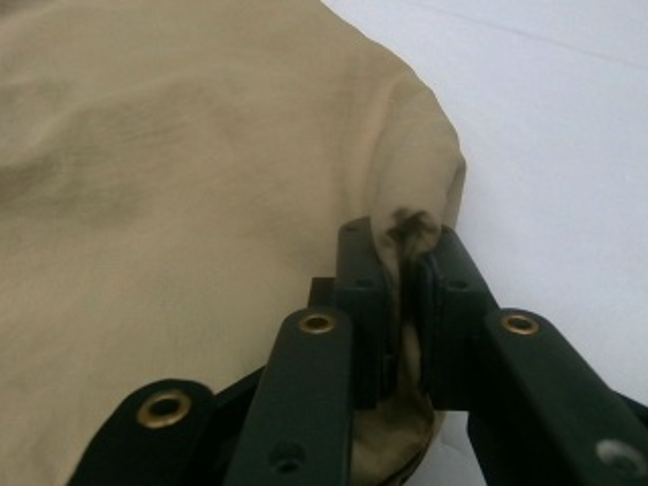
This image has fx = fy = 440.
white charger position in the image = Not in the image.
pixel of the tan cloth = (406, 229)
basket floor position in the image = Basket floor not visible.
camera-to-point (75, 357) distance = 10 centimetres.
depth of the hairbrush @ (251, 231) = Not in frame.
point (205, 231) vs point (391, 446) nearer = Point (391, 446).
